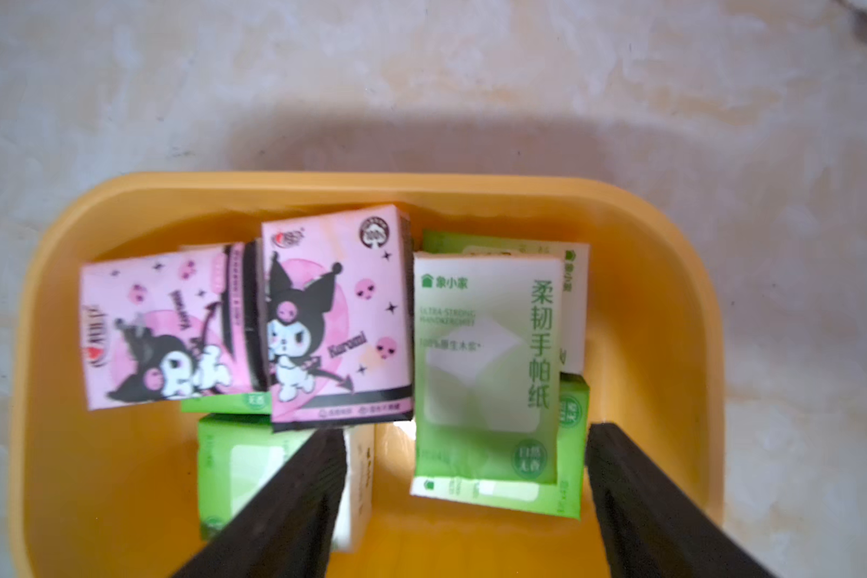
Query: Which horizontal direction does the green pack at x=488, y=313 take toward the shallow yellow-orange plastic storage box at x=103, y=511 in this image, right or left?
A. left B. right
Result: A
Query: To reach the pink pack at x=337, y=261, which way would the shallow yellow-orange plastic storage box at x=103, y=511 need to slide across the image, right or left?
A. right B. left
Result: A
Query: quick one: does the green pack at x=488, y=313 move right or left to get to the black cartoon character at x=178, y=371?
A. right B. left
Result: B
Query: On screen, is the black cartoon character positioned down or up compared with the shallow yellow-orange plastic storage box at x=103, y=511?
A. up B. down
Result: A
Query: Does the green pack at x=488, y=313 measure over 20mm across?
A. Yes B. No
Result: A
